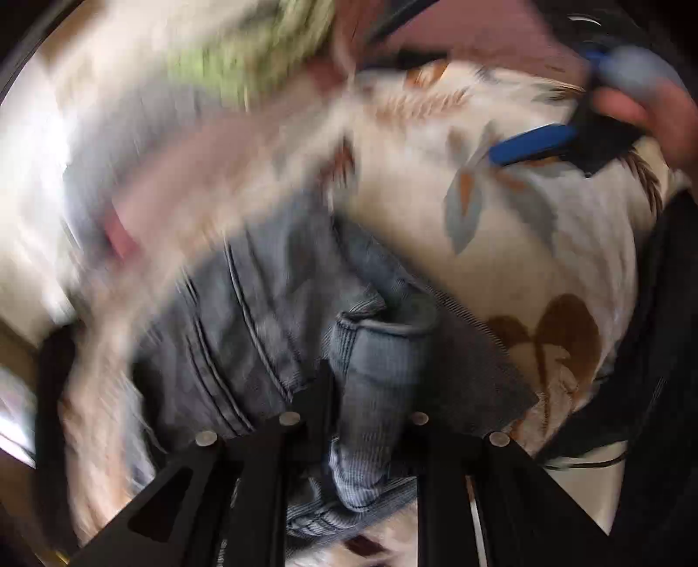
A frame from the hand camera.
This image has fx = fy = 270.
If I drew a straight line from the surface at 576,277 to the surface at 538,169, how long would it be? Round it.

10 centimetres

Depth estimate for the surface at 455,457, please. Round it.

6 centimetres

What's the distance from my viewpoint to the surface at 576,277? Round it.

11 centimetres

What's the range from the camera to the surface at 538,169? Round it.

15 centimetres

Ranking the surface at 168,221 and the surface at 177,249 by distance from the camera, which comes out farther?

the surface at 168,221

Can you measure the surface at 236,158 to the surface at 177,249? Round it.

32 centimetres

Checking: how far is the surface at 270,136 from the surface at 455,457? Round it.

67 centimetres

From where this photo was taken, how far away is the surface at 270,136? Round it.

53 centimetres

